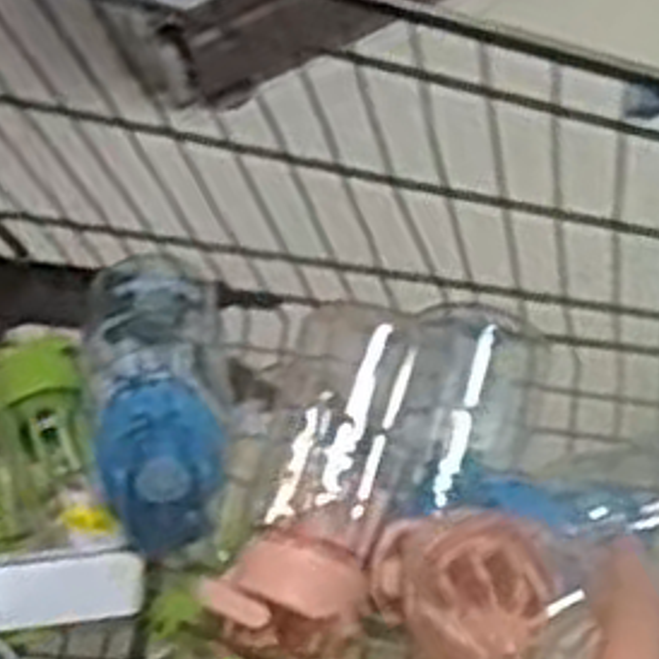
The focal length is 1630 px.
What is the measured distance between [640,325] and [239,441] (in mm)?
248

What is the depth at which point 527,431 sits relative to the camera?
971mm

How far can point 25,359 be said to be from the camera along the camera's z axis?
0.998m

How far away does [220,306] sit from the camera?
1022mm

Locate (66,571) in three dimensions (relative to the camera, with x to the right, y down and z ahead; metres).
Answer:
(-0.144, 0.132, 0.882)

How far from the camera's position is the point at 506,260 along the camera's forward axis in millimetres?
913

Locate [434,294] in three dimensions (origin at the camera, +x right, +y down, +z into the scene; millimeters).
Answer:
(60, -20, 946)

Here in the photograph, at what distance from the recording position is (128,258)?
0.993 m

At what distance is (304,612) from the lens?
824mm

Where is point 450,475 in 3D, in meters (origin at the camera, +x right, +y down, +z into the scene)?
(0.069, 0.082, 0.920)

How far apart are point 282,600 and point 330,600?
0.080 ft

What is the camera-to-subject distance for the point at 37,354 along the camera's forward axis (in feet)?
3.294

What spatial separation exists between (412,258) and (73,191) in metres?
0.202

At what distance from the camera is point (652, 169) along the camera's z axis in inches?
31.18

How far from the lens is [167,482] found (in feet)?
2.807
